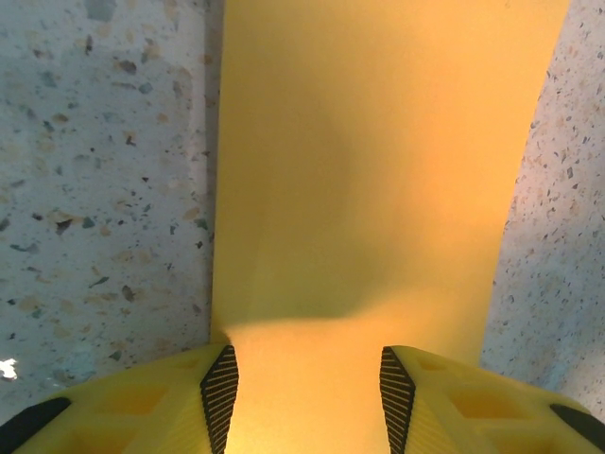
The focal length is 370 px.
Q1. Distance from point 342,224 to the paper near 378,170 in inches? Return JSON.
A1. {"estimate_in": 0.7}

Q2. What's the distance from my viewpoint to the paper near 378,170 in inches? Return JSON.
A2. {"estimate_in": 3.8}

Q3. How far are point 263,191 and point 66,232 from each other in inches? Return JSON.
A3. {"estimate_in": 1.6}

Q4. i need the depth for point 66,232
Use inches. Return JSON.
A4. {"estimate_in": 2.8}

